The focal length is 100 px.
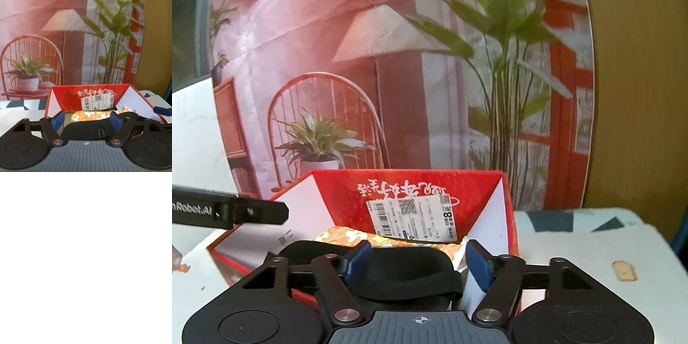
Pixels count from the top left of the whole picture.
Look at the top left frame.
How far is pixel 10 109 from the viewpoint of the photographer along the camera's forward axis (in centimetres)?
37.3

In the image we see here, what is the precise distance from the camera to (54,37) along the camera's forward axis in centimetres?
45.5

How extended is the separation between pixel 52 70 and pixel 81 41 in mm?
230

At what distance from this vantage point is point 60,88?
33.2cm

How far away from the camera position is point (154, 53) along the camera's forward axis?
0.550 meters

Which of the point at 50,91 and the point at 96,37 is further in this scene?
the point at 96,37

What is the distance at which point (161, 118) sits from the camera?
0.210 m

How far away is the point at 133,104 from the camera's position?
1.088 ft

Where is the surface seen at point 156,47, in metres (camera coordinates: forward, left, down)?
(0.521, -0.485, -0.275)

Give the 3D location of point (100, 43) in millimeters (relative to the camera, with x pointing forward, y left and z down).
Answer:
(522, -83, -243)

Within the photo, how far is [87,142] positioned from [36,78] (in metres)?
0.569

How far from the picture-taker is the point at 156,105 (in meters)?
0.464

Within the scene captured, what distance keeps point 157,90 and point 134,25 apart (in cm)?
51.1

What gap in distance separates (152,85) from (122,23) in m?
0.499

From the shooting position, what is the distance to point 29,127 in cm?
7.2

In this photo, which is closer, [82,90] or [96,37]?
[82,90]
